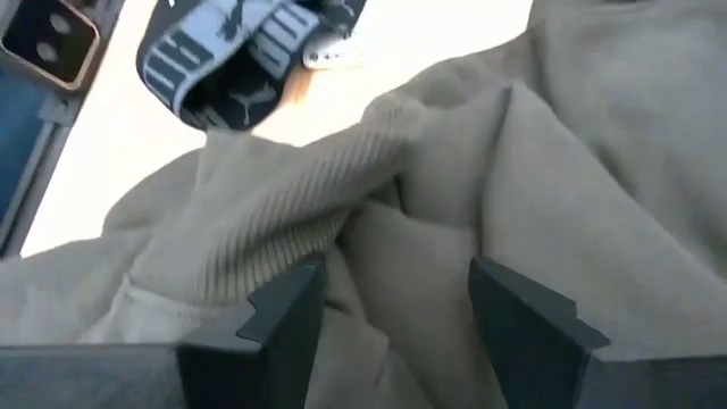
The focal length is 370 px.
<question>Along the hand's own axes, what displacement gets it to the small black garment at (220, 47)?
[1] left by 82 millimetres / down by 66 millimetres / forward by 103 millimetres [2] left by 82 millimetres / up by 66 millimetres / forward by 103 millimetres [3] right by 82 millimetres / up by 66 millimetres / forward by 103 millimetres [4] right by 82 millimetres / down by 66 millimetres / forward by 103 millimetres</question>
<answer>2</answer>
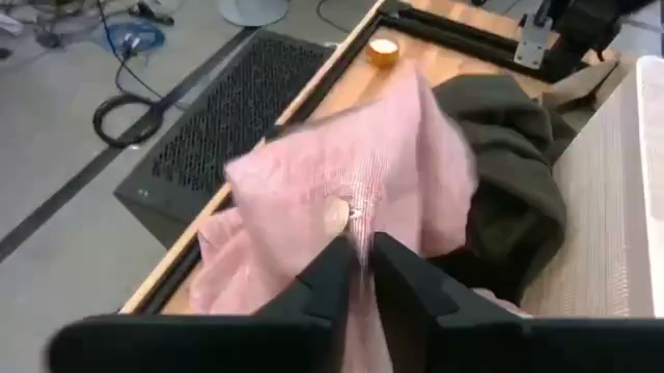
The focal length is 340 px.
<question>Along the hand's own axes, what displacement gets it to the pink garment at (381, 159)?
[1] right by 8 millimetres / down by 21 millimetres / forward by 34 millimetres [2] right by 8 millimetres / up by 21 millimetres / forward by 34 millimetres</question>
<answer>2</answer>
